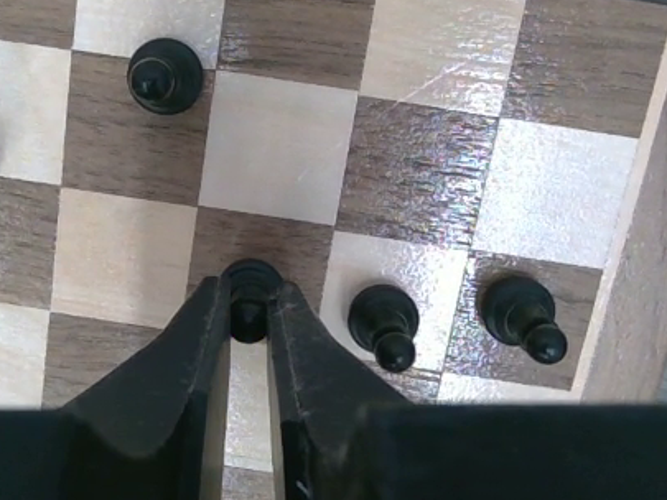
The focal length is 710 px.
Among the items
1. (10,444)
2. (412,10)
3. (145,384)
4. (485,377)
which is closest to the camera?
(10,444)

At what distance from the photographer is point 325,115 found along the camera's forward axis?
15.1 centimetres

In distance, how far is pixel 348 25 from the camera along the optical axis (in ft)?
0.480

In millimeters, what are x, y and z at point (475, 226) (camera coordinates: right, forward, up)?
(31, 161, 5)

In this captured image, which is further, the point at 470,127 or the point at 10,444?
the point at 470,127

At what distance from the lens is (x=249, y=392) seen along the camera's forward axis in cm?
16.8

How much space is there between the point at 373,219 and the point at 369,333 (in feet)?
0.081

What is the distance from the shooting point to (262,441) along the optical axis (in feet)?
0.564

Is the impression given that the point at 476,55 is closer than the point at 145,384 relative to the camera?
No

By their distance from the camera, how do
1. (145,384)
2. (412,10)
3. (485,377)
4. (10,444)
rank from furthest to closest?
(485,377) > (412,10) > (145,384) > (10,444)

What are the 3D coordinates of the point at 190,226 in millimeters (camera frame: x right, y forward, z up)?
(-32, 156, 5)

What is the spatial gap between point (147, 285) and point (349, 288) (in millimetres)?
46

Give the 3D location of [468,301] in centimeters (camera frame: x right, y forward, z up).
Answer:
(3.0, 16.6, -1.2)

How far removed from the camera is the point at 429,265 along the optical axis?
16.3cm

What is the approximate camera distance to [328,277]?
6.36 inches

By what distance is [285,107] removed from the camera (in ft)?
0.493

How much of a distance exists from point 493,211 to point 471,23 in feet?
0.133

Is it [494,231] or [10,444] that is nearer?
[10,444]

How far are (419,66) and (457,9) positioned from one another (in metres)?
0.014

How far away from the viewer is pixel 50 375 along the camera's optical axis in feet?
0.535

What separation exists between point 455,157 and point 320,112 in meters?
0.031

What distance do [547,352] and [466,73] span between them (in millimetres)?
59

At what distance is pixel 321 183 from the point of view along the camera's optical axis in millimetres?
155
